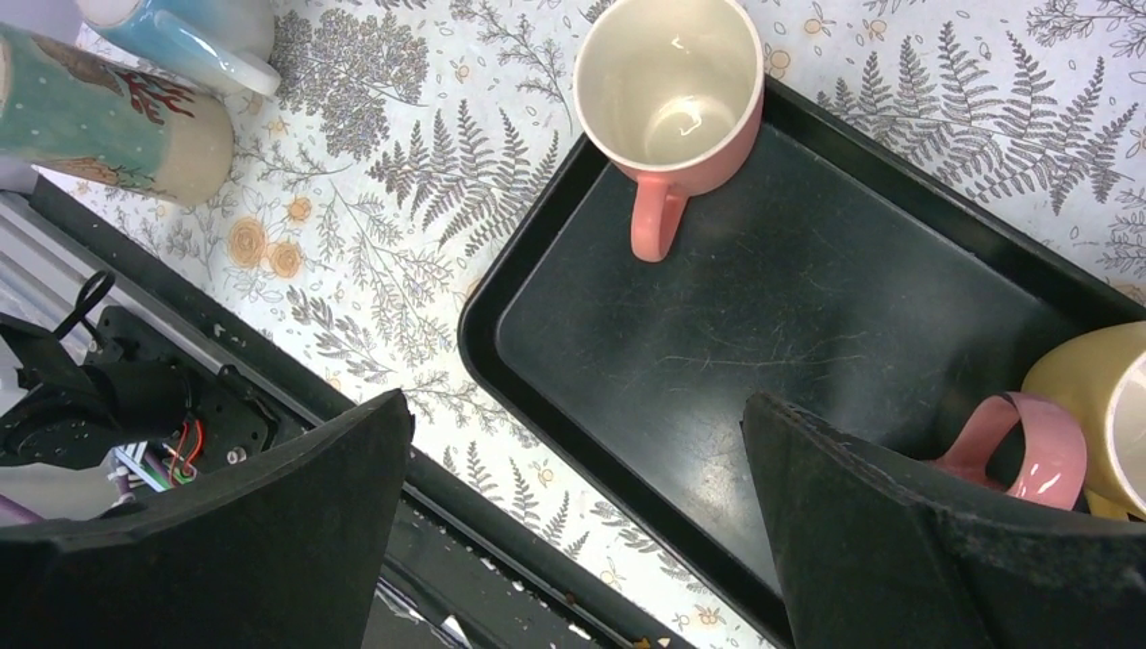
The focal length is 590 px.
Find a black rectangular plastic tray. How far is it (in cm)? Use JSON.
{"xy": [811, 325], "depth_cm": 32.8}
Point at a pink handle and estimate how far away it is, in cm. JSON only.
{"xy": [1053, 450], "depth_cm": 20.3}
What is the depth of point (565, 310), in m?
0.372
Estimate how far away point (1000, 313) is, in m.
0.300
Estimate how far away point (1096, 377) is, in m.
0.216
